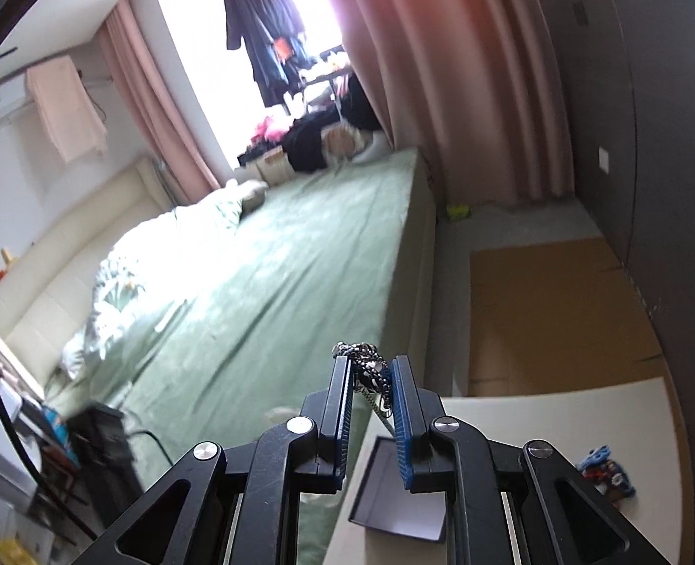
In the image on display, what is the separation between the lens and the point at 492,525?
4.0cm

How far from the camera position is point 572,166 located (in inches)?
47.31

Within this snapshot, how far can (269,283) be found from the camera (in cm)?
86.7

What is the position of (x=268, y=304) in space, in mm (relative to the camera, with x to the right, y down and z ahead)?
(-204, 56, 780)

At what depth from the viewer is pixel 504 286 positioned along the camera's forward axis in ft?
3.591

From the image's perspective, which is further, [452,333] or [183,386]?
[452,333]

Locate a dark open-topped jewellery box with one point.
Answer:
(400,494)

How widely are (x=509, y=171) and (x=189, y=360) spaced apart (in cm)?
154.7

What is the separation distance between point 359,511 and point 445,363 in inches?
29.47

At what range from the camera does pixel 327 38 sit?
1.767 meters

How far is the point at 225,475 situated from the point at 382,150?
1585 mm

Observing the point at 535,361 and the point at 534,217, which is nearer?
the point at 535,361

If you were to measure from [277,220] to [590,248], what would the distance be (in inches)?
54.36

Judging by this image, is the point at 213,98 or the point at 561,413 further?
the point at 213,98

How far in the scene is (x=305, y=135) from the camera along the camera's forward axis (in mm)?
1655

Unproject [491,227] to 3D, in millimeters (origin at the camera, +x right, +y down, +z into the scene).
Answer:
(720, -280, 1420)

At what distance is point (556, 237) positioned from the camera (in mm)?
1167

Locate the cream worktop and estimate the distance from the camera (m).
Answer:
[540,423], 0.305 m

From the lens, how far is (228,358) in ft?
2.176

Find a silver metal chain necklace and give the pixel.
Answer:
(365, 369)
